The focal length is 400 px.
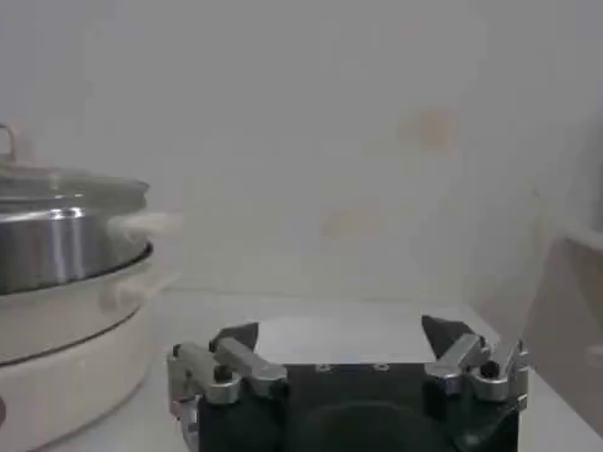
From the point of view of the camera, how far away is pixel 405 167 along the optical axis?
2.307 feet

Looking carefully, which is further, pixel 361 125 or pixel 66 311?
pixel 361 125

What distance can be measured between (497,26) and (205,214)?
59.9cm

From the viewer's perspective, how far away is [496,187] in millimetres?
703

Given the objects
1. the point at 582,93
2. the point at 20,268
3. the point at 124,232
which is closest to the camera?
the point at 20,268

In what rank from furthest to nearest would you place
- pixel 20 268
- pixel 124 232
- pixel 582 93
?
pixel 582 93, pixel 124 232, pixel 20 268

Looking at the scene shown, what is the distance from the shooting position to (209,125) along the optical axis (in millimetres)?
708

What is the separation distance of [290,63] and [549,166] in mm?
494

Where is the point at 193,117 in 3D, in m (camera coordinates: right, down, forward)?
(-0.187, -0.188, 0.708)

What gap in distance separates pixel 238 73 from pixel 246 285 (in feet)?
1.23

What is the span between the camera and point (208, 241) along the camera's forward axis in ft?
2.44

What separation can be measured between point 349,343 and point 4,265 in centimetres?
41.2

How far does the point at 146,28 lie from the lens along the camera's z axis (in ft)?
2.25

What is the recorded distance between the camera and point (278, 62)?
682 mm

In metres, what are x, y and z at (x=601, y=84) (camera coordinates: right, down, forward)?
(0.525, -0.248, 0.669)

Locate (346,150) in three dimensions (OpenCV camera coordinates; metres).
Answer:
(0.080, -0.132, 0.702)

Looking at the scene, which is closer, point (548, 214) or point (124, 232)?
point (124, 232)

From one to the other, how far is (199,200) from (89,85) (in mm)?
273

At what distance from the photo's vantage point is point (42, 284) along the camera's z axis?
1.080 ft

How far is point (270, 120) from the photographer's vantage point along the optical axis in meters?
0.70

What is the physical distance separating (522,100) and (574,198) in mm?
205

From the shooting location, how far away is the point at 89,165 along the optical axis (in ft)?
2.42

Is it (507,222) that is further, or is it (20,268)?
(507,222)
